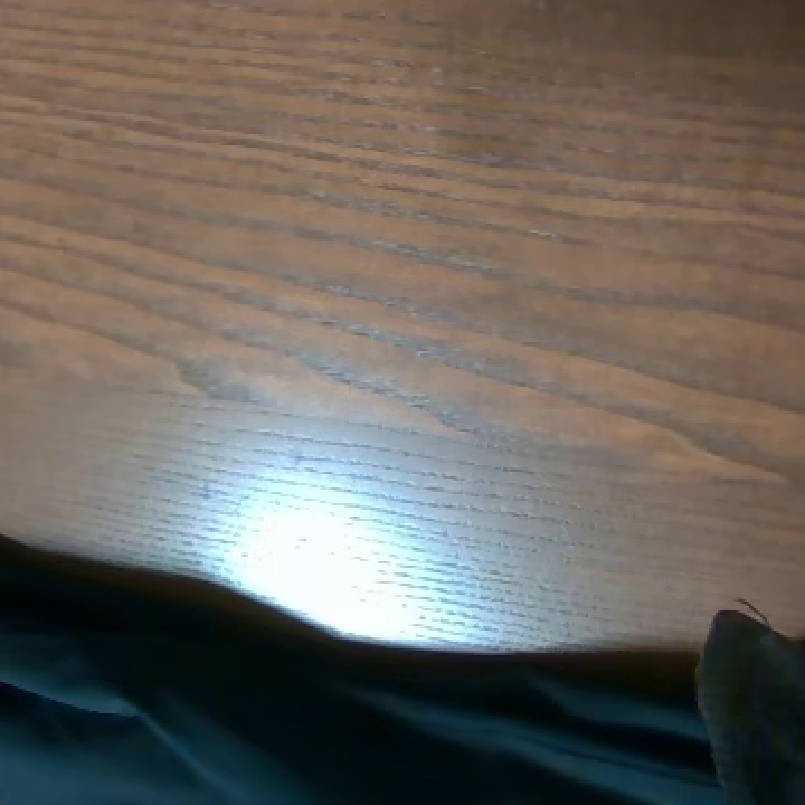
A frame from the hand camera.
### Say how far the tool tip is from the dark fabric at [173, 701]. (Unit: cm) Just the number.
20

